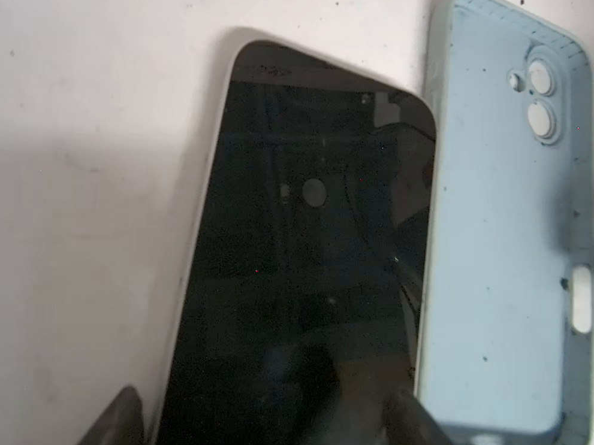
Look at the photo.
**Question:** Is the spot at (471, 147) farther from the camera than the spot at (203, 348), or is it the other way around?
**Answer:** spot at (471, 147)

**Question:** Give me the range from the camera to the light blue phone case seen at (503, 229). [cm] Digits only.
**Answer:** 15.8

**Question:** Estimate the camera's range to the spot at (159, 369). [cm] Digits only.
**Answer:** 10.3

